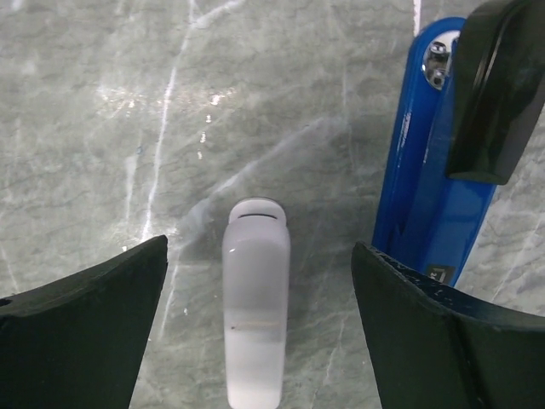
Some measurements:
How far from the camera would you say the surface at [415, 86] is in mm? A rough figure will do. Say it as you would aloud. one hundred sixty millimetres
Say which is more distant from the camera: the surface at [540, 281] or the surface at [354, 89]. the surface at [540, 281]
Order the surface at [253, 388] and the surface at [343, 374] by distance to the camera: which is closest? the surface at [253, 388]
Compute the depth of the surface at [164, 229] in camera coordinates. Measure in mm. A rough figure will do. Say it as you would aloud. one hundred eighty-two millimetres
